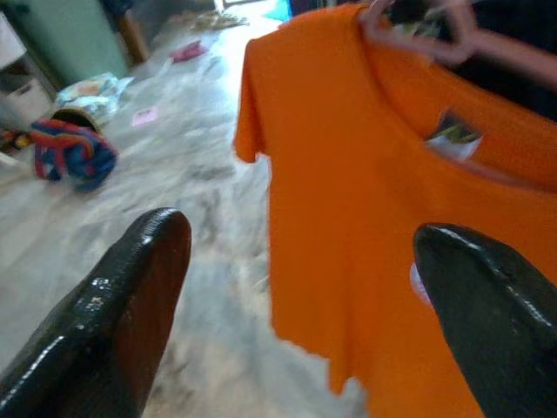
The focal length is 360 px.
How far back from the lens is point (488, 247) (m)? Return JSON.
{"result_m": 0.08}
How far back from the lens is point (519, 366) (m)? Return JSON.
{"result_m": 0.06}
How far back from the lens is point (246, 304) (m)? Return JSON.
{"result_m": 0.96}
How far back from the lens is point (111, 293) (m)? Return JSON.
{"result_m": 0.06}
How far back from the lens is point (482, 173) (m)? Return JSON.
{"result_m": 0.23}
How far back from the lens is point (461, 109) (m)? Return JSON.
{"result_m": 0.22}
